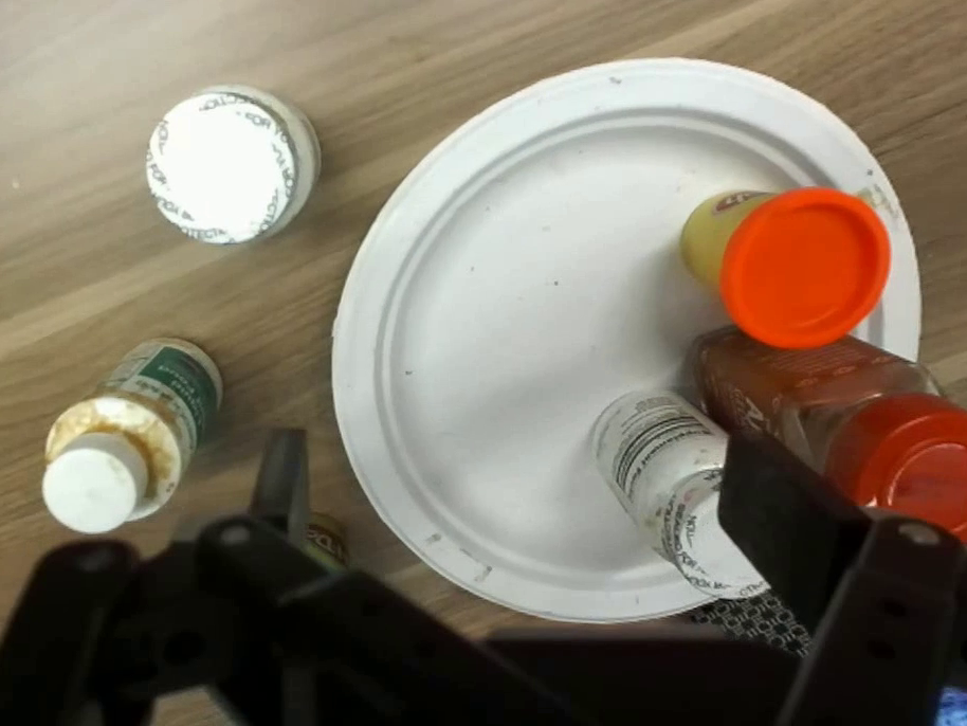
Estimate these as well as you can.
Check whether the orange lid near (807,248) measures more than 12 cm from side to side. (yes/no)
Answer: no
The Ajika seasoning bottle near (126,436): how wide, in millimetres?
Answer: 38
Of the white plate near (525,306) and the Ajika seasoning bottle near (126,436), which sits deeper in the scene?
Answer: white plate
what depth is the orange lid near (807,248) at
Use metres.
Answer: 0.241
